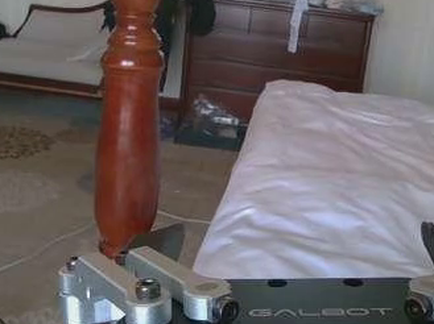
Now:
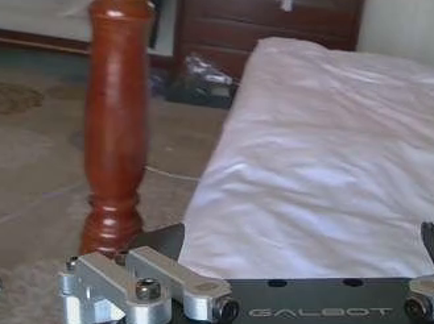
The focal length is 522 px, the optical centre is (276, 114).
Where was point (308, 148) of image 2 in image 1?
[316, 192]
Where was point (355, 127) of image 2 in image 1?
[363, 169]
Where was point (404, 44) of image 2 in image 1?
[409, 83]
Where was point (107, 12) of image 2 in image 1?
[120, 62]
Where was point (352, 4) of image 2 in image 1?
[357, 45]
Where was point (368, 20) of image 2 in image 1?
[373, 60]
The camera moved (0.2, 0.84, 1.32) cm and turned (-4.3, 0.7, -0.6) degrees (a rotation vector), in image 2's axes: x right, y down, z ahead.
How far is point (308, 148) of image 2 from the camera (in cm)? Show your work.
Same point in image 1: (316, 192)
Lens distortion: small
Without the rotation = (316, 192) rotated by (4.3, -0.7, 0.6) degrees = (309, 153)
Shift in y = 153 − 148 = 5 px, too small to triangulate
Depth ≈ 85.0 cm
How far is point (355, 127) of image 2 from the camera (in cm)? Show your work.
Same point in image 1: (363, 169)
Lens distortion: small
Without the rotation = (363, 169) rotated by (4.3, -0.7, 0.6) degrees = (356, 130)
Shift in y = 130 − 127 = 3 px, too small to triangulate
Depth ≈ 99.8 cm
